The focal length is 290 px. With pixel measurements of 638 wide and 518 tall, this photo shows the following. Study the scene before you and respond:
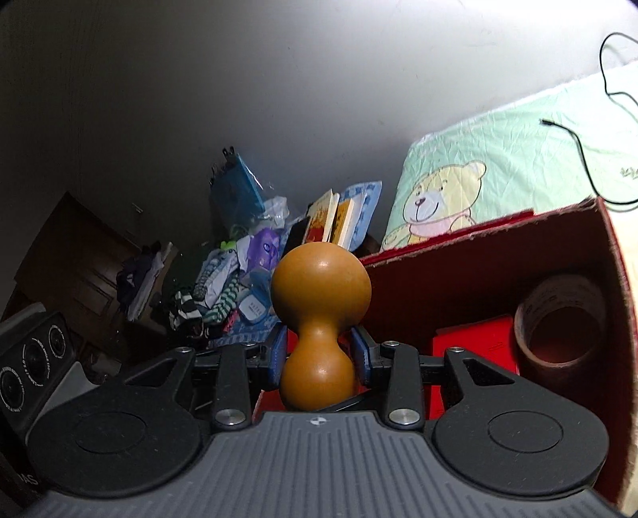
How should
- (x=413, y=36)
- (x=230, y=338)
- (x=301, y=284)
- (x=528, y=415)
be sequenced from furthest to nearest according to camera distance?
(x=230, y=338), (x=413, y=36), (x=301, y=284), (x=528, y=415)

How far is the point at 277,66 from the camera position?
54.0 cm

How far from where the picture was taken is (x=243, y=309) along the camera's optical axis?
730 millimetres

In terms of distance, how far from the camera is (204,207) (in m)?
1.17

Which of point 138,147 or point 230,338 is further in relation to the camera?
point 138,147

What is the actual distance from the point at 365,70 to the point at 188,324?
0.78m

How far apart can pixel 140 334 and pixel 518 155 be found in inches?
104.34

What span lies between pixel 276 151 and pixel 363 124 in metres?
0.27

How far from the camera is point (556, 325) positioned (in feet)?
0.67

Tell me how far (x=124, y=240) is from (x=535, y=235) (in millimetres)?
2699

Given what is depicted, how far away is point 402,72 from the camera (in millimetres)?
466

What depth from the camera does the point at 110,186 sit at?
1.37 meters

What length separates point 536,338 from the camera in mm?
212

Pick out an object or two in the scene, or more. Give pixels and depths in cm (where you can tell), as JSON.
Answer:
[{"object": "black cable", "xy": [586, 159]}, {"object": "red cardboard box", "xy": [478, 271], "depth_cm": 20.0}, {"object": "tape roll", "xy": [558, 323], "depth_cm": 20.2}, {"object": "smooth orange-brown wooden gourd", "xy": [319, 319], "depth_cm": 11.9}]

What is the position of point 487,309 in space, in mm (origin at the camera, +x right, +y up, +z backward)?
(148, -46, -231)

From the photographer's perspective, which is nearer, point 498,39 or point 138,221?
point 498,39

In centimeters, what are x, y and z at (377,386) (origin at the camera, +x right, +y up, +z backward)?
(2.0, -4.4, -9.5)

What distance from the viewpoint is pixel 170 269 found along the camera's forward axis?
812mm
